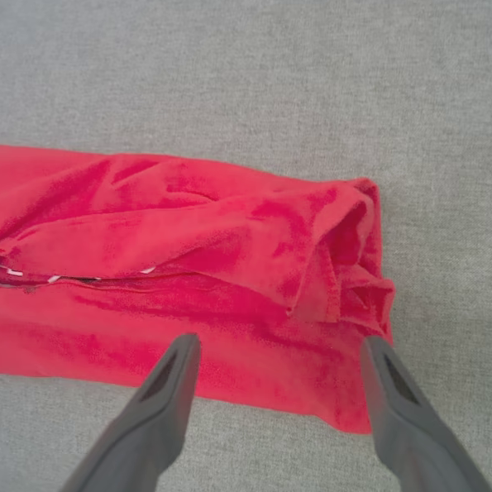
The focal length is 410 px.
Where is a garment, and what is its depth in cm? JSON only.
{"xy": [117, 226], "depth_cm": 21.6}
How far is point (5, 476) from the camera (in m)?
0.261
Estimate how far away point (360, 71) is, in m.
0.219
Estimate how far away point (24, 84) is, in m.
0.293
